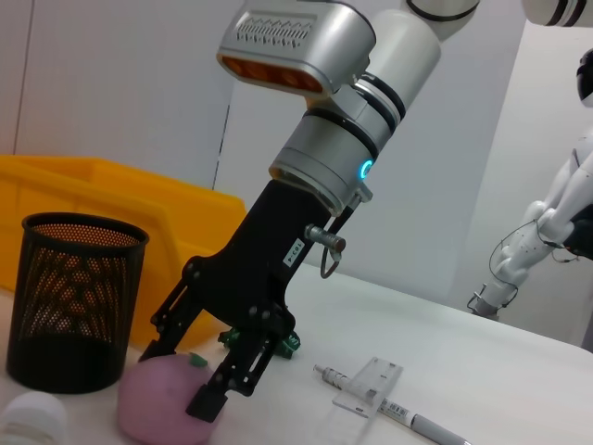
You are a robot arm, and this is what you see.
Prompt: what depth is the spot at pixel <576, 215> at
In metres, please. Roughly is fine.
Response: Looks like 1.87 m.

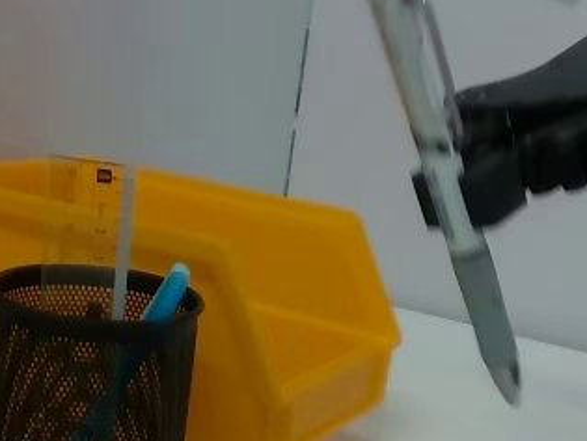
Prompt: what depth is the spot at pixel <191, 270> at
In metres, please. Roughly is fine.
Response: Looks like 0.48 m.

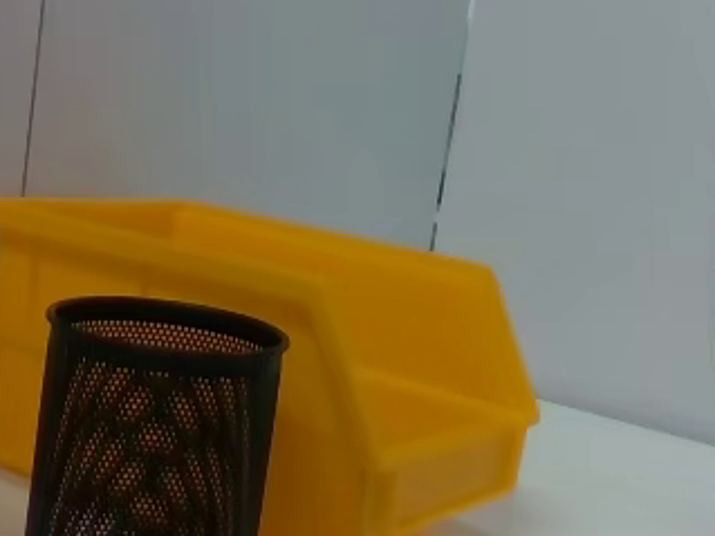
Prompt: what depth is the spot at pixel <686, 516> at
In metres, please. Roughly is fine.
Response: Looks like 0.71 m.

